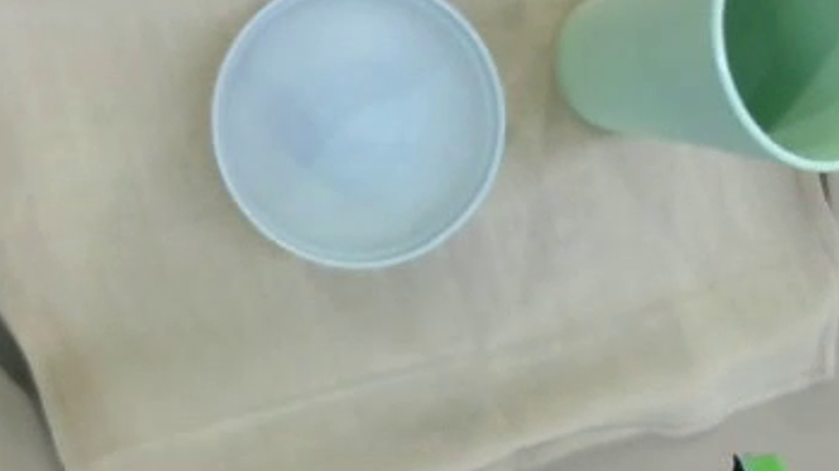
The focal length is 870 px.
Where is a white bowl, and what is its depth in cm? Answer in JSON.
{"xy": [356, 90], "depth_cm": 36.6}
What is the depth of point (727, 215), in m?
0.453
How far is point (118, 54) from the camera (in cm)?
35.0
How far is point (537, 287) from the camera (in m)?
0.427
